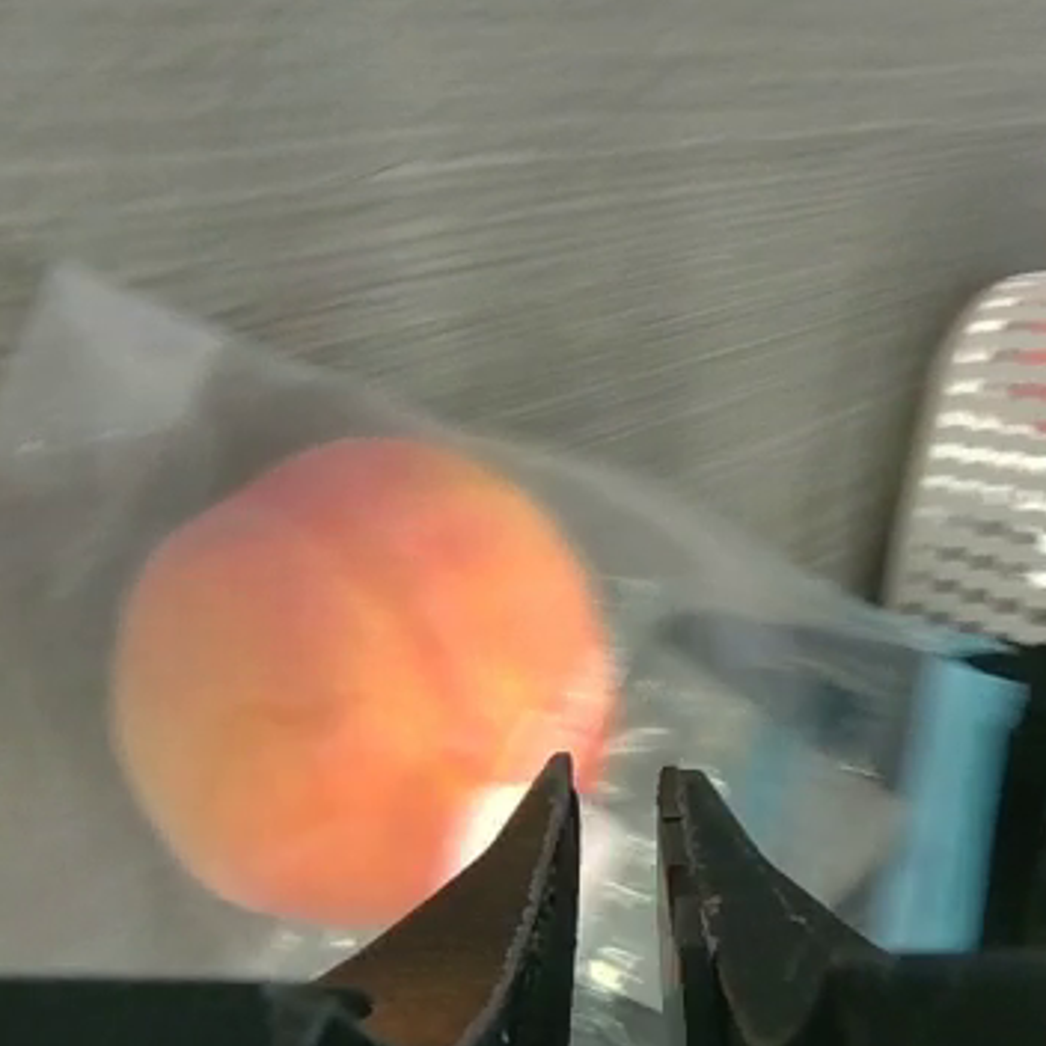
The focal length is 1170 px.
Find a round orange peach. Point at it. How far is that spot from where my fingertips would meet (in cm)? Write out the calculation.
Where the fingertips would meet: pixel (627, 776), depth ≈ 14.9 cm
Round orange peach: pixel (364, 643), depth ≈ 16.9 cm
Ahead = object depth - fingertip depth = 16.9 - 14.9 = 2.0 cm
Right of the fingertips ≈ -3.9 cm
Down from the fingertips ≈ -1.7 cm
Distance = √(ahead² + right² + down²) = √(2.0² + (-3.9)² + (-1.7)²) = 4.7 cm
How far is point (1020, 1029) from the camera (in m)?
0.033
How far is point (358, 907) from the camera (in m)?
0.175
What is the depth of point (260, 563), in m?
0.175
